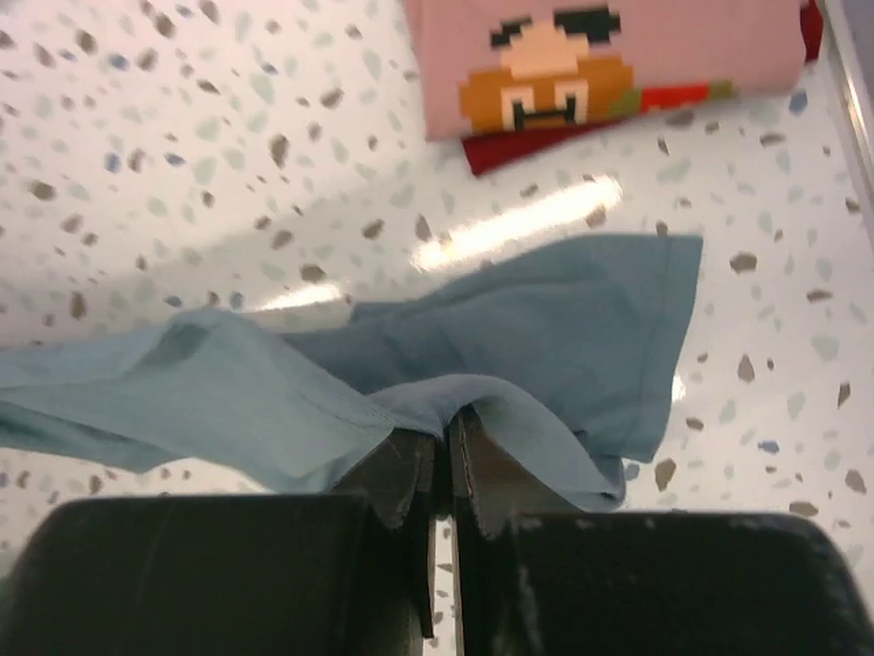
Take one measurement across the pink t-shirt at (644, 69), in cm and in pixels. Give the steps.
Real span ≈ 23.9 cm
Edge pixels: (421, 69), (800, 69)
Apparent span = 800 - 421 = 379 px
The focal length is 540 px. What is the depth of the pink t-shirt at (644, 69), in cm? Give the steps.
Depth = focal length × real span / apparent span = 540 × 23.9 / 379 = 34.1 cm
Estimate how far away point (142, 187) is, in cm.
44.8
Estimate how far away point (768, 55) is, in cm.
32.6
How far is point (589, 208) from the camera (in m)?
0.406
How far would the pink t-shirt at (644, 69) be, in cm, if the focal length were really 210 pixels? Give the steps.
Depth = focal length × real span / apparent span = 210 × 23.9 / 379 = 13.2 cm
